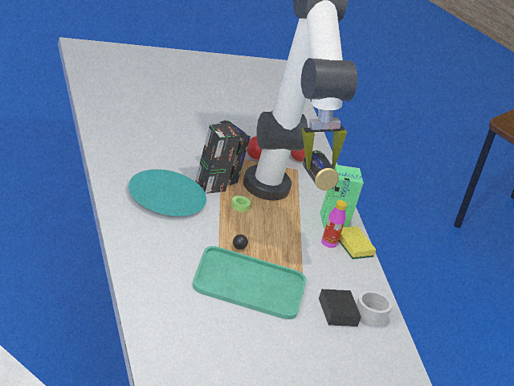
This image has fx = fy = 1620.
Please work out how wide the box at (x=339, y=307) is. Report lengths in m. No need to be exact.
Best guess: 0.1 m.
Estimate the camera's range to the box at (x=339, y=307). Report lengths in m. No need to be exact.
Estimated at 4.3 m.
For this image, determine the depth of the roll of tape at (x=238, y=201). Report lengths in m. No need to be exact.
Looks like 4.7 m.
